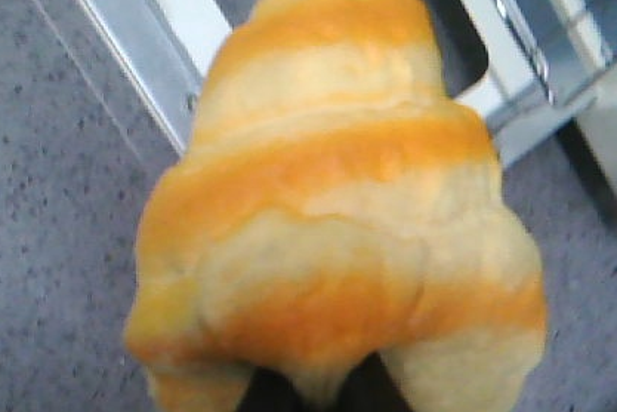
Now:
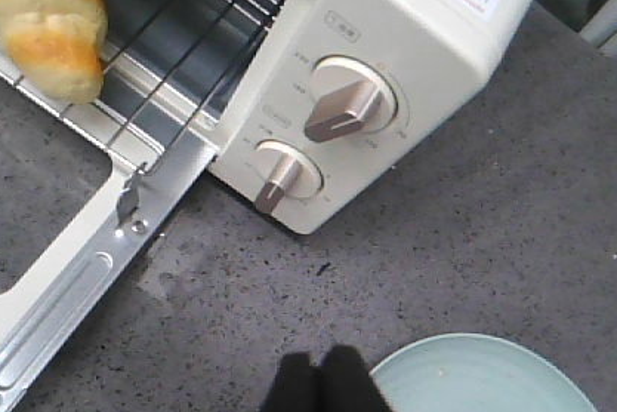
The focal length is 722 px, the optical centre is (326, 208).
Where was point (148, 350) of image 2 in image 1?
hidden
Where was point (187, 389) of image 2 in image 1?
hidden
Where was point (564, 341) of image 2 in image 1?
out of view
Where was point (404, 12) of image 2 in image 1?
out of view
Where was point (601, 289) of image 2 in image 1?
out of view
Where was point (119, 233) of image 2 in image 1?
hidden
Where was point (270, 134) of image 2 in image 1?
out of view
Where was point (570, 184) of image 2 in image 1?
out of view
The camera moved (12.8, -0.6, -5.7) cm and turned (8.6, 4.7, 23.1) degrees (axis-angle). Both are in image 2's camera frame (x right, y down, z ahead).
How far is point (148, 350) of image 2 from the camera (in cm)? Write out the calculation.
In image 1: hidden, so can't triangulate
Depth ~ 36.9 cm
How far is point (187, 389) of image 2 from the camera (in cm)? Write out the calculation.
In image 1: hidden, so can't triangulate
Depth ~ 36.9 cm
